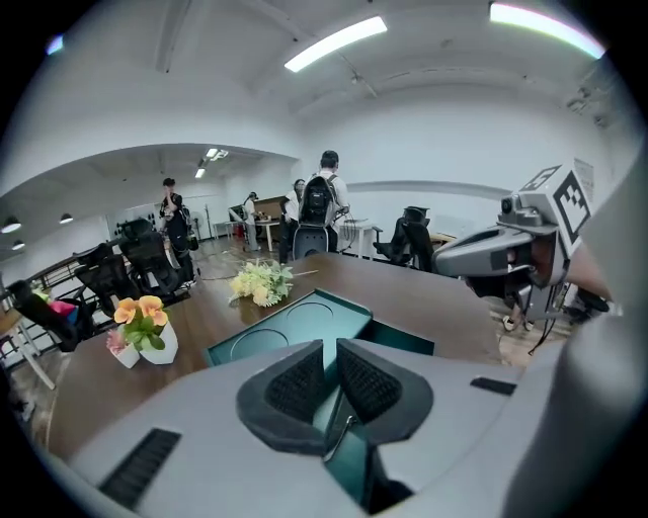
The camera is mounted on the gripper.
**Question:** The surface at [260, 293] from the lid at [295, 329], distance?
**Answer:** ~0.2 metres.

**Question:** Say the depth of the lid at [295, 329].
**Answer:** ~0.2 metres.

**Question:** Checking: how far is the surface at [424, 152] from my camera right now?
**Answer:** ~1.7 metres.

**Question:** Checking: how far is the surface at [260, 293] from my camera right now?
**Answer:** ~0.4 metres.

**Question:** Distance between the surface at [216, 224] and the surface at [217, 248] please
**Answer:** ~1.1 metres.

